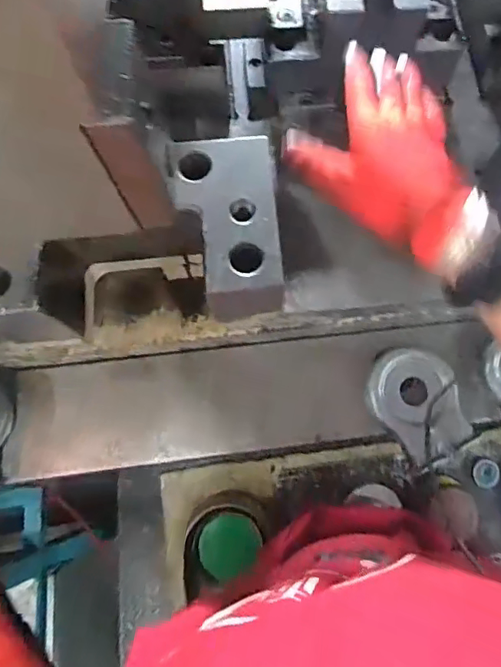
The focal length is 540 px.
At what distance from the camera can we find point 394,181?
32.7 cm

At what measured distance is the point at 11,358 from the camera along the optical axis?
1.765 ft

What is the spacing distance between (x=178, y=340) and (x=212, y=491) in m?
0.162

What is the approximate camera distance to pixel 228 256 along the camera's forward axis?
41.4 centimetres

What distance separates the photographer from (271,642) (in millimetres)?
293

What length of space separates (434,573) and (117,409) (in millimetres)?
404

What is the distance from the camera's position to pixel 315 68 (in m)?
0.512

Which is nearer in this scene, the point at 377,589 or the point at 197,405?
the point at 377,589

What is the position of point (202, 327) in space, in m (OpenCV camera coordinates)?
(-0.049, -0.010, 0.593)

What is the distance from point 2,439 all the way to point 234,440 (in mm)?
232

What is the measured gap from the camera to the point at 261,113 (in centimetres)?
53.9

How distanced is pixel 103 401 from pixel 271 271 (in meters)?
0.300

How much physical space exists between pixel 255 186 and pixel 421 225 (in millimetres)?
149

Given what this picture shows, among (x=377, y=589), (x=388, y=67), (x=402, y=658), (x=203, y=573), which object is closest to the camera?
(x=402, y=658)

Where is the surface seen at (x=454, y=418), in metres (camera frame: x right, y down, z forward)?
(0.215, 0.086, 0.577)

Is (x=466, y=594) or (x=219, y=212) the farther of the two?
(x=219, y=212)

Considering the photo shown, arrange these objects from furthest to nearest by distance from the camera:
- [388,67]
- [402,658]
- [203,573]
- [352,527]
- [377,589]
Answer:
[203,573] → [352,527] → [388,67] → [377,589] → [402,658]

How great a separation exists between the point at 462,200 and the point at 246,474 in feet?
1.307

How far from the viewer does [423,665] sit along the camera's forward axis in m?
0.258

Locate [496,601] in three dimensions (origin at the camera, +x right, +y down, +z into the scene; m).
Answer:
(0.117, 0.124, 0.273)

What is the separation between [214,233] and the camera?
415 millimetres

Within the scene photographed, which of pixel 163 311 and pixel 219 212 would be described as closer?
pixel 219 212

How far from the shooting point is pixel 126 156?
227 millimetres
